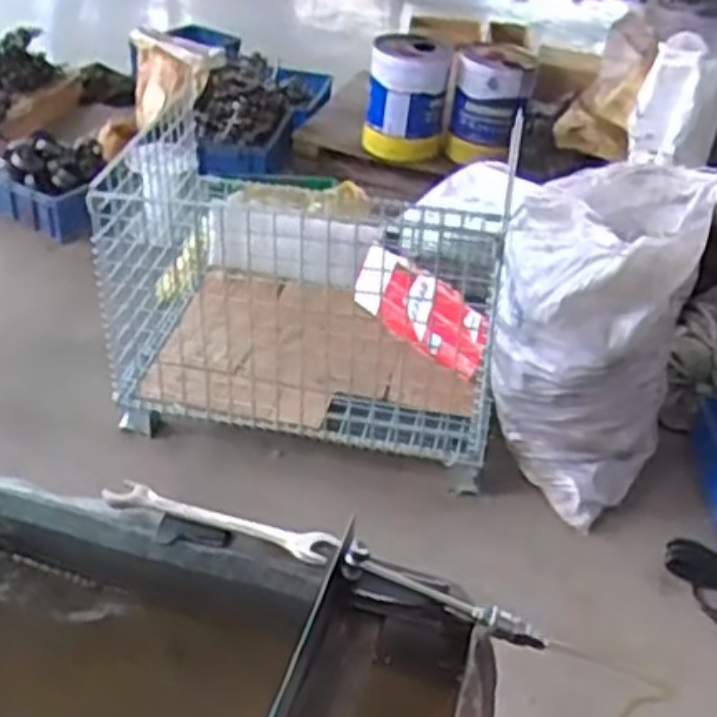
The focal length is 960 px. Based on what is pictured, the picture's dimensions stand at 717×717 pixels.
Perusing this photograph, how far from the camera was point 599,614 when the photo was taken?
76.58 inches

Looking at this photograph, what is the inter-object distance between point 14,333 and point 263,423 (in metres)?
0.619

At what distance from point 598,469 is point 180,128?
1375 mm

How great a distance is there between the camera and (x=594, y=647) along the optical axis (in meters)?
1.880

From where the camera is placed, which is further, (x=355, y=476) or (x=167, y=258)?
(x=355, y=476)

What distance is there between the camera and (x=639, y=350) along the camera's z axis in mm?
1886

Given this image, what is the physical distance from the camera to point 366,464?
2.202m

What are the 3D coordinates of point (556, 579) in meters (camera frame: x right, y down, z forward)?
(0.415, 0.464, 2.021)

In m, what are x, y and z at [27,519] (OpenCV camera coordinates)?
(-0.310, 0.151, 0.903)

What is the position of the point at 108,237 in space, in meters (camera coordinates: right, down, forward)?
(-0.500, -0.244, 1.926)

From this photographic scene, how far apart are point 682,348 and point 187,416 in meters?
1.204

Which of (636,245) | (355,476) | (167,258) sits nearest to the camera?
(636,245)

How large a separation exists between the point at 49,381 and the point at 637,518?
1349 mm

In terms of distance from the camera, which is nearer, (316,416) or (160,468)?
(316,416)

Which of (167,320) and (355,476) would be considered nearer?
(167,320)

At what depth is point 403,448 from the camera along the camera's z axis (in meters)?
2.057

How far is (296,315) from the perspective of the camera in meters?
2.023

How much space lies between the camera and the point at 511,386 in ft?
6.472

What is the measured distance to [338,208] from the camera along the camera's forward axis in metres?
2.564

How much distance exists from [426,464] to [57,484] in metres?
0.878

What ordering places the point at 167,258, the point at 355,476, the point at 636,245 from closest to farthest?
the point at 636,245, the point at 167,258, the point at 355,476

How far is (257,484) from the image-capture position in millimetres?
2296

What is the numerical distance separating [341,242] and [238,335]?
0.345 meters
